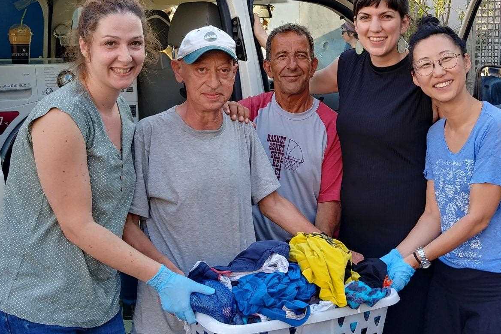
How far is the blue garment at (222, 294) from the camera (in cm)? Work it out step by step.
Endpoints: (199, 261), (226, 323)
Physical size ≈ 20.9 cm
Size in the image = √((226 - 199)² + (323 - 261)²) = 68 px
Focal length ≈ 710 px
Distance = focal length · physical size / size in the image = 710 · 20.9 / 68 = 218.2 cm
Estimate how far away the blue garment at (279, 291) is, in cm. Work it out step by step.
Endpoints: (231, 291), (316, 291)
Physical size ≈ 26.2 cm
Size in the image = 316 - 231 = 85 px
Distance = focal length · physical size / size in the image = 710 · 26.2 / 85 = 218.8 cm
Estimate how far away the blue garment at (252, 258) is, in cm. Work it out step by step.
Endpoints: (216, 270), (288, 243)
Physical size ≈ 26.6 cm
Size in the image = √((288 - 216)² + (270 - 243)²) = 77 px
Distance = focal length · physical size / size in the image = 710 · 26.6 / 77 = 245.3 cm
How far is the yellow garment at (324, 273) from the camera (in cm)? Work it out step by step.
Endpoints: (295, 235), (347, 305)
Physical size ≈ 28.5 cm
Size in the image = √((347 - 295)² + (305 - 235)²) = 87 px
Distance = focal length · physical size / size in the image = 710 · 28.5 / 87 = 232.6 cm
